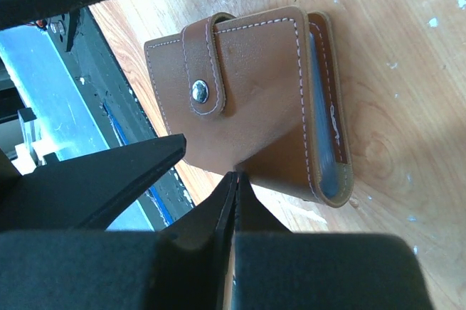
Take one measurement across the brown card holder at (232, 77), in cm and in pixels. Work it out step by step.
Actual size ≈ 6.7 cm
Edges: (235, 18), (259, 184)
Size in pixels = sqrt((259 - 235)^2 + (184 - 18)^2) = 168 px
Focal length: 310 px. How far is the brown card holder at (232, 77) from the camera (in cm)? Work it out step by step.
Distance from the camera = focal length * actual size / size in pixels = 310 * 6.7 / 168 = 12.4 cm
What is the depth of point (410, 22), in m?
0.088
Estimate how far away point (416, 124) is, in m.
0.097
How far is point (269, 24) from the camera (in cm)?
9.7
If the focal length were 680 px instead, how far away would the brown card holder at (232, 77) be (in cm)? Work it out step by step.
Distance from the camera = focal length * actual size / size in pixels = 680 * 6.7 / 168 = 27.1 cm
